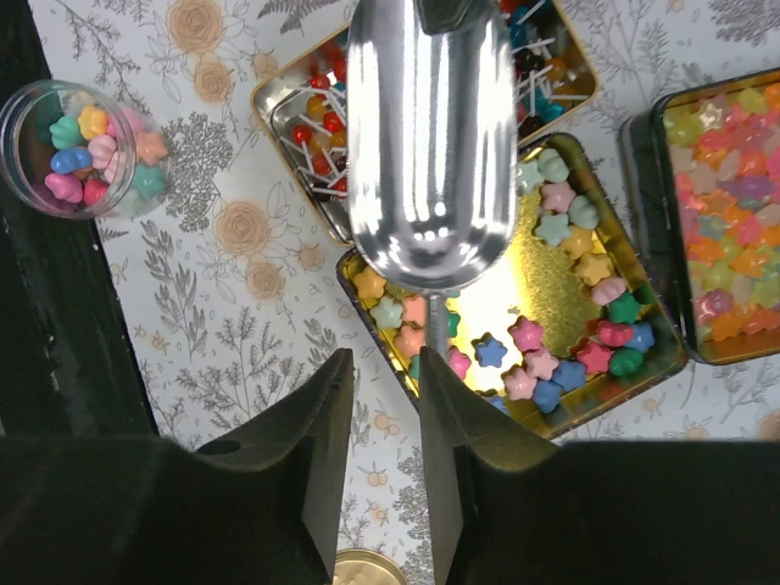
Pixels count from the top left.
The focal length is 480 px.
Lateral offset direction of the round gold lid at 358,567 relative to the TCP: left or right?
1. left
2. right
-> 1
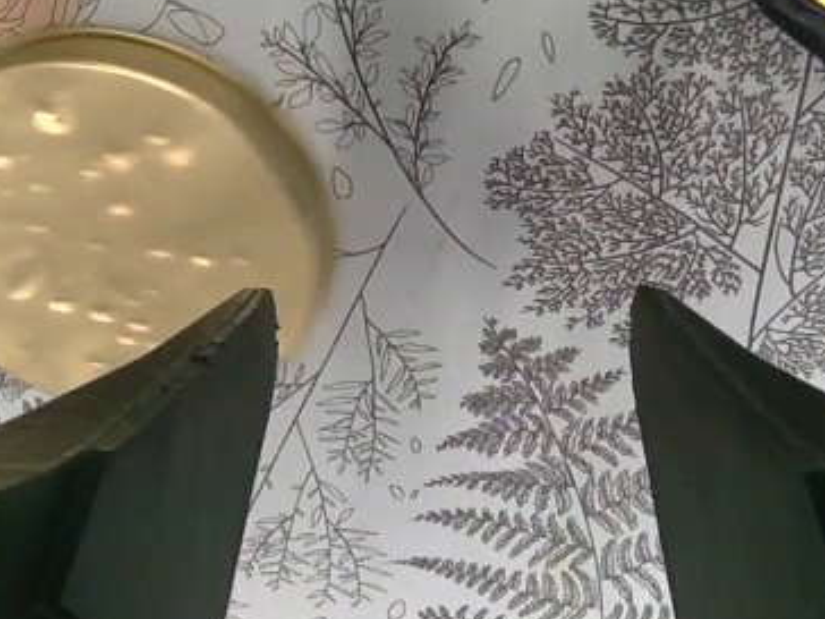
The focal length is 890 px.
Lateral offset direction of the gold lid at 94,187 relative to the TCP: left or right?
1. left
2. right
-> 1
